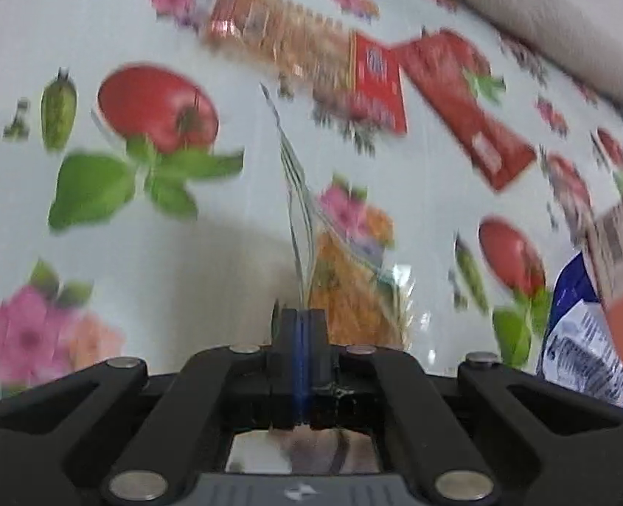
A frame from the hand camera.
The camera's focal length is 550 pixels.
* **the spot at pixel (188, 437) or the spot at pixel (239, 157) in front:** spot at pixel (188, 437)
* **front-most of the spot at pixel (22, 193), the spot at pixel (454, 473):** spot at pixel (454, 473)
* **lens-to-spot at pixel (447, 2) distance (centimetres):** 57.3
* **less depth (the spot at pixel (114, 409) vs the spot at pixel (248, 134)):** spot at pixel (114, 409)
